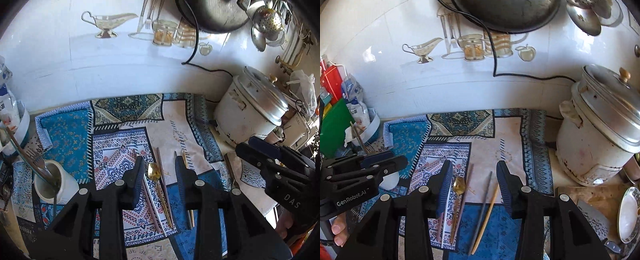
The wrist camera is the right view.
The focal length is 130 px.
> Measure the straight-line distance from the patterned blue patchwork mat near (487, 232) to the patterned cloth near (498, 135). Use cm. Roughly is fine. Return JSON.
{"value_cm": 30}
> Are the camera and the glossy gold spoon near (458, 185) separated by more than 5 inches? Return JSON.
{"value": true}
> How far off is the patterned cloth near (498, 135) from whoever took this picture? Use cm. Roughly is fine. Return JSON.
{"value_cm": 44}
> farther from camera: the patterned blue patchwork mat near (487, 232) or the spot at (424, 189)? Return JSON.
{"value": "patterned blue patchwork mat near (487, 232)"}
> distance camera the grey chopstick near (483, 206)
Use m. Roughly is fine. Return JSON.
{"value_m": 0.28}
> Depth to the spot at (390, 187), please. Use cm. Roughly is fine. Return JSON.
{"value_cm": 31}
